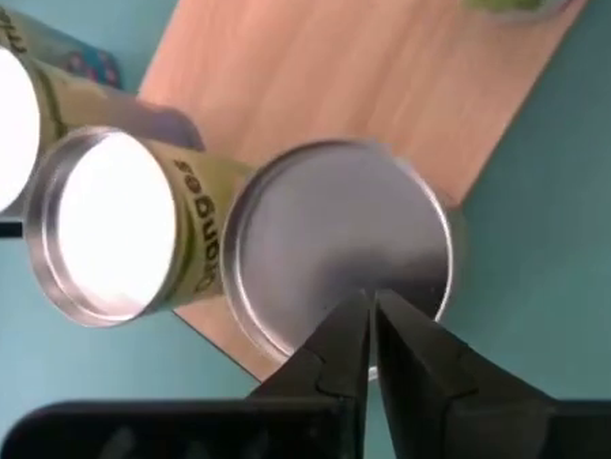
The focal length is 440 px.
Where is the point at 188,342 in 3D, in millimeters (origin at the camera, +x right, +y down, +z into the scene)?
(-81, 78, 310)

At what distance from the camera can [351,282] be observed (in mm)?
122

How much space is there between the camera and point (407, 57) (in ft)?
0.68

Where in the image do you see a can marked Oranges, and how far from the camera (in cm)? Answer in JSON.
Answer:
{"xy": [116, 228], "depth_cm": 15.1}

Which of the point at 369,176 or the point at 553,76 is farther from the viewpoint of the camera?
the point at 553,76

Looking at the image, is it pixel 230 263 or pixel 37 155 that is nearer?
pixel 230 263

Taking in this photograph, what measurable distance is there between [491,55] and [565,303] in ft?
0.43

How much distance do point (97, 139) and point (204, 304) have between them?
0.12m

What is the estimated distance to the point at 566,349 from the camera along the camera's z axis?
0.22 m

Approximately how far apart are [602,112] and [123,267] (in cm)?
23.1

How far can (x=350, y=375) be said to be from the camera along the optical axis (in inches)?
2.52

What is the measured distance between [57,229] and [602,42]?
261 mm

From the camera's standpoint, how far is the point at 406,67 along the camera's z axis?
0.683 feet

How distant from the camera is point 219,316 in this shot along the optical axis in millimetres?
250

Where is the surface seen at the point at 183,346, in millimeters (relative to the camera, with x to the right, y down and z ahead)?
(-85, 82, 312)

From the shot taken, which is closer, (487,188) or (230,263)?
(230,263)

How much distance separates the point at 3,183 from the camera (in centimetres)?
17.6

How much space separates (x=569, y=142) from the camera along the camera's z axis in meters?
0.22
